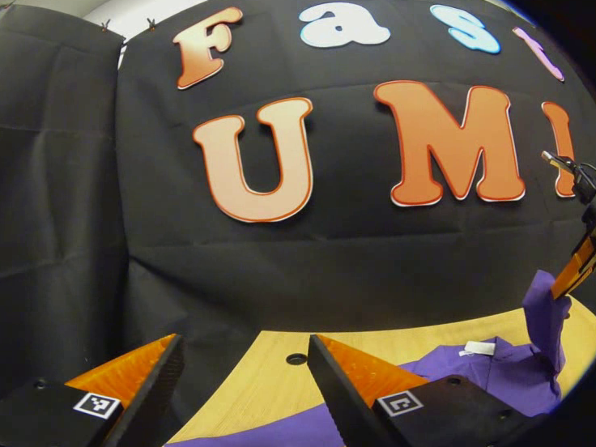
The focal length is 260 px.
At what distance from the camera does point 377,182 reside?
58.8 cm

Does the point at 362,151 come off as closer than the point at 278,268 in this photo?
Yes

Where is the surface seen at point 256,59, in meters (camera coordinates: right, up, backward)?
(-0.090, 0.540, -0.603)

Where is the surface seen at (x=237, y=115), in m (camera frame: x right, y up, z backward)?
(-0.151, 0.337, -0.636)

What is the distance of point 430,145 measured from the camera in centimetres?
52.1

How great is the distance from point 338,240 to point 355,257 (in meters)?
0.07

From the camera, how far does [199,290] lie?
759mm

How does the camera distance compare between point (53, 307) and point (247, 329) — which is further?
point (247, 329)

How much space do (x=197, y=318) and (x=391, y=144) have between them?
0.82 m

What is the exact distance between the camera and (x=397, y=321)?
704mm

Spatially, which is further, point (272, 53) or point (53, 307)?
point (272, 53)

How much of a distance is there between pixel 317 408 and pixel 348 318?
37.3 cm

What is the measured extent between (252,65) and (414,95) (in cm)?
44.9

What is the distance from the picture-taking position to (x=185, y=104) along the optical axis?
2.196ft

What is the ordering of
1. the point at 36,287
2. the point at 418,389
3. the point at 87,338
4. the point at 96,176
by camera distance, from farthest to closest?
the point at 96,176
the point at 87,338
the point at 36,287
the point at 418,389

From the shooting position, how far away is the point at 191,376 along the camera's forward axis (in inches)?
26.01

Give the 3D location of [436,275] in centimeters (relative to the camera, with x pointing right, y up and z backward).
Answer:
(39.0, -15.4, -63.0)

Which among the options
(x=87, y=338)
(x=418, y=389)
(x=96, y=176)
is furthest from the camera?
(x=96, y=176)

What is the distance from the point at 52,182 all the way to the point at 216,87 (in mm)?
577

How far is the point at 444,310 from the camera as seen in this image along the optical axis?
674 mm

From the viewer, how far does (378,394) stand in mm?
82

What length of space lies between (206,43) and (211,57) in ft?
0.27

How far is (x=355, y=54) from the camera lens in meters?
0.54
